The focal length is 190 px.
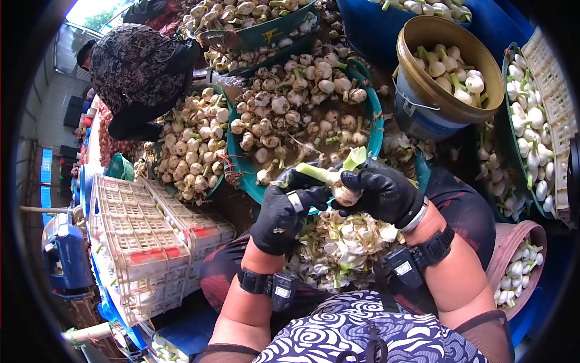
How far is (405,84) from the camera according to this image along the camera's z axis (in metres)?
0.408

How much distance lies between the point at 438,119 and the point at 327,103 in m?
0.382

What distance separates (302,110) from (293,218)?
466 mm

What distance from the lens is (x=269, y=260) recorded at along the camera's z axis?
0.855 feet

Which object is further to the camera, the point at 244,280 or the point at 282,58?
the point at 282,58

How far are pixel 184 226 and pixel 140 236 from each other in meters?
0.183

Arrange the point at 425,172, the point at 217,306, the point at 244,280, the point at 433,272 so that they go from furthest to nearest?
the point at 425,172 → the point at 217,306 → the point at 244,280 → the point at 433,272

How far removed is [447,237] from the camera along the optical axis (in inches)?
7.11

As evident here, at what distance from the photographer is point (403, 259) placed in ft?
0.674

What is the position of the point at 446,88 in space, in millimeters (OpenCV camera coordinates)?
(445, -278, 379)

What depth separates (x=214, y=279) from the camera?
0.998 ft

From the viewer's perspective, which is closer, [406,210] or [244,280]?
[406,210]

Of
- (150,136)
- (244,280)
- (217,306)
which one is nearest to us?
(244,280)

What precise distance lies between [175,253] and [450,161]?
1074 mm

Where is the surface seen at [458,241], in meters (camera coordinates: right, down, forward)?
(0.215, 0.082, 0.173)

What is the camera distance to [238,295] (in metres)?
0.245

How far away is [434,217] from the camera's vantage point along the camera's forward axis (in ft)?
0.640

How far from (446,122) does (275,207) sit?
0.499 meters

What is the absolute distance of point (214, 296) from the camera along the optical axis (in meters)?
0.294

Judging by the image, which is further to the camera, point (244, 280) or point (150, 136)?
point (150, 136)

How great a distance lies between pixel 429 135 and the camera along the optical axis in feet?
1.686

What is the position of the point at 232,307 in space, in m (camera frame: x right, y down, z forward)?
(-0.111, 0.210, 0.240)

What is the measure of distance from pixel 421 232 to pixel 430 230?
0.042 feet
